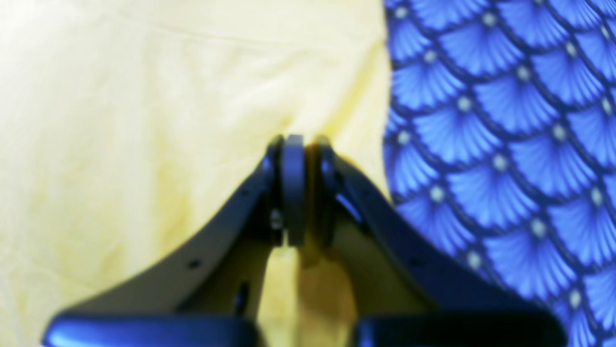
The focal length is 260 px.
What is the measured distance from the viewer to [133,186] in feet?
0.423

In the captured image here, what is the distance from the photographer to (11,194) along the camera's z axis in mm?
138

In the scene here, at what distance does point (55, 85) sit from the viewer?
14.8 centimetres

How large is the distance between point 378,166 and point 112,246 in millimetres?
130

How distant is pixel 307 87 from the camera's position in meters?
0.124

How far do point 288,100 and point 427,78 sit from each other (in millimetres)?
63

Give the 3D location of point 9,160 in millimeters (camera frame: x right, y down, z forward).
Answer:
(-165, -7, 142)

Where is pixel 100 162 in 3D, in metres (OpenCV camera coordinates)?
(-0.107, -0.006, 0.134)

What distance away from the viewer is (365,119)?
11.7 centimetres

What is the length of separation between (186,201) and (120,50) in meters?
0.096

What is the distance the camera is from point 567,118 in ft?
0.343

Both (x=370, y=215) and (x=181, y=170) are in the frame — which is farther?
(x=181, y=170)

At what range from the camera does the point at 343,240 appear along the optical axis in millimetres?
88

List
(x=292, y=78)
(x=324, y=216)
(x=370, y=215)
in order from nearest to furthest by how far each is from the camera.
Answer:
(x=370, y=215) → (x=324, y=216) → (x=292, y=78)

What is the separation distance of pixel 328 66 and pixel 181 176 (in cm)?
8.8

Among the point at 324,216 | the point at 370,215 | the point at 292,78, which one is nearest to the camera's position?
the point at 370,215

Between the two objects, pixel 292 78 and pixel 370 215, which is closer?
pixel 370 215

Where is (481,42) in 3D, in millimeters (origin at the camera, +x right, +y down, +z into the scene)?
(76, -57, 115)

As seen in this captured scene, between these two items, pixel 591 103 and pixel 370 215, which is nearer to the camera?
pixel 370 215

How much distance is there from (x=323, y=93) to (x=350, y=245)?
0.235ft

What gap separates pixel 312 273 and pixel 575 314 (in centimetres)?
9.6

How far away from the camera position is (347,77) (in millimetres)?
122

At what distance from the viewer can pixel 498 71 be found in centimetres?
11.1
